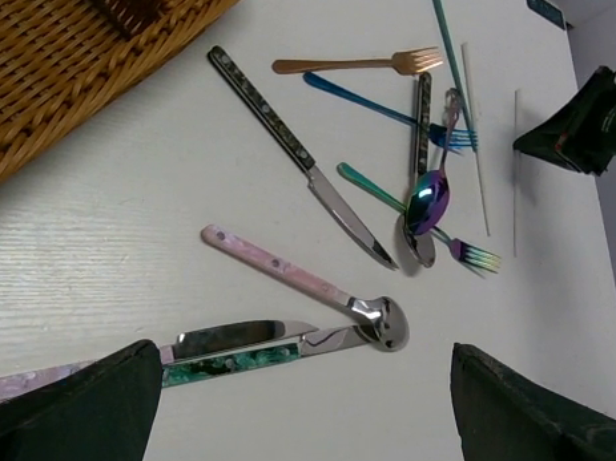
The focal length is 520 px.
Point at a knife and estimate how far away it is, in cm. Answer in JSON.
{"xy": [322, 189], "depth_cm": 43.5}
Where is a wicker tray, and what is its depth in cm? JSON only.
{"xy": [15, 56], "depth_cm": 30.0}
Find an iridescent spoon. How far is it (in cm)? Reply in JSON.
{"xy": [429, 202], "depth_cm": 49.0}
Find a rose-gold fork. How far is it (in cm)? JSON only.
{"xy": [410, 63], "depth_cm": 53.7}
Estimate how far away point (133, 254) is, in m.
0.33
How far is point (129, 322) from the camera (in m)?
0.32
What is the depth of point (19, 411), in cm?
9.2
